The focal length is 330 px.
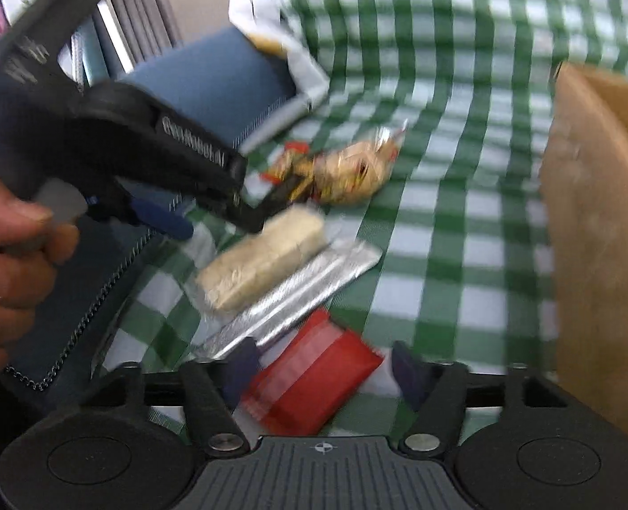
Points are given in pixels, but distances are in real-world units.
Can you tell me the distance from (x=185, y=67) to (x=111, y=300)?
265mm

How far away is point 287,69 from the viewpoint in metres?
0.463

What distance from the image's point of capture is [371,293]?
9.38 inches

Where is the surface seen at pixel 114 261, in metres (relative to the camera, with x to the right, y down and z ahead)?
(-0.171, 0.004, 0.250)

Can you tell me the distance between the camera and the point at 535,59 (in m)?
0.350

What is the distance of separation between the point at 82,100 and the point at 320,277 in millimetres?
199

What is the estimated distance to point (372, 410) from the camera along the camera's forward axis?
178 millimetres

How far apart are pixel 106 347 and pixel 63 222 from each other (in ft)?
0.436

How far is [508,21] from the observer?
0.336 m

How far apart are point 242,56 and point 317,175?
23.0 centimetres

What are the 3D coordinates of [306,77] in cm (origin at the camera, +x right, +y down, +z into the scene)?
(-1.2, -24.2, 40.9)

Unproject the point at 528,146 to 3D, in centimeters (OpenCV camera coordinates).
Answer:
(25.8, -13.5, 32.7)

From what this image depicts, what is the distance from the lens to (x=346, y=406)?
183mm

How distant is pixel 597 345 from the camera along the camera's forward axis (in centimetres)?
11.8

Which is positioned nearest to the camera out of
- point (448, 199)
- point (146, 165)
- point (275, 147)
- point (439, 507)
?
point (439, 507)

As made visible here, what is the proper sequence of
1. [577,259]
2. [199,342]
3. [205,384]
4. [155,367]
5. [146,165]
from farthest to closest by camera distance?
[199,342] → [155,367] → [577,259] → [146,165] → [205,384]

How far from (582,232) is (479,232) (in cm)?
10.5

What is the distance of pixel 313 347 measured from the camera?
14.6 cm

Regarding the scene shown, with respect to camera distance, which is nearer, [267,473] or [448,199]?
[267,473]

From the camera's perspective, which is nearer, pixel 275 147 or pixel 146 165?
pixel 146 165

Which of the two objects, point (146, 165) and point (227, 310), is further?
point (227, 310)

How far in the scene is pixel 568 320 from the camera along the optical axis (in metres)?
0.165

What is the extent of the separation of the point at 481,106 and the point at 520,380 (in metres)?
0.460
